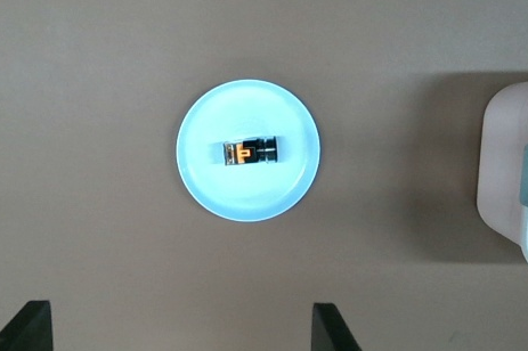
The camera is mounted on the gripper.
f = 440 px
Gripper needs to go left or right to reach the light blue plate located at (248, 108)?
right
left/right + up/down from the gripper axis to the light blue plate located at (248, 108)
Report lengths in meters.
right: 0.059; up: 0.092
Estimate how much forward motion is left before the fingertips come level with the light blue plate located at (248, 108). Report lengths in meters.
0.426
